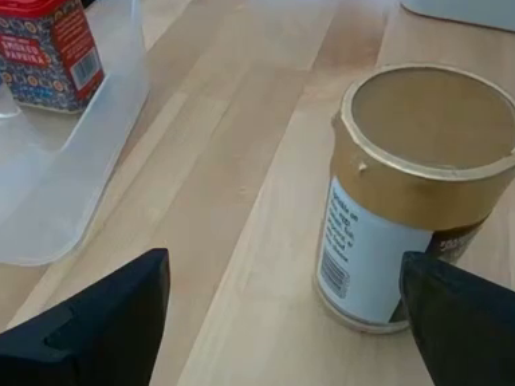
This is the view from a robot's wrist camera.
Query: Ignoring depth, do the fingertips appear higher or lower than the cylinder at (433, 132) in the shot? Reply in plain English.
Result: In the shot, the fingertips appear lower than the cylinder at (433, 132).
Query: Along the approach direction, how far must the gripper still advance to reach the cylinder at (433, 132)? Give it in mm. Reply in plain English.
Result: Looking down the gripper's axis, the fingertips are behind the cylinder at (433, 132) by 41 mm.
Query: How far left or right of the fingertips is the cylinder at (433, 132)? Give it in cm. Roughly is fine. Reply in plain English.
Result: The left/right gap between the gripper fingers and the cylinder at (433, 132) measures 5 cm to the right.
